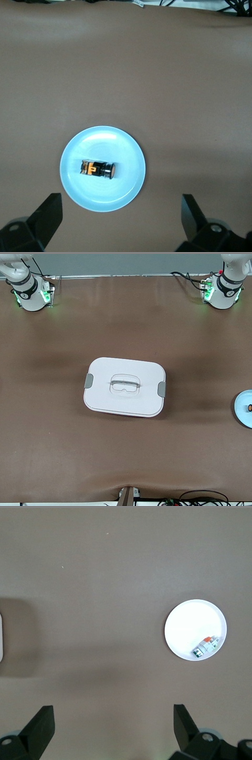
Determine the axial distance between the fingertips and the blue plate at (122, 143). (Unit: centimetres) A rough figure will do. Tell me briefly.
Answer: Approx. 29 centimeters.
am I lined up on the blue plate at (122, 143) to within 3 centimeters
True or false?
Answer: true
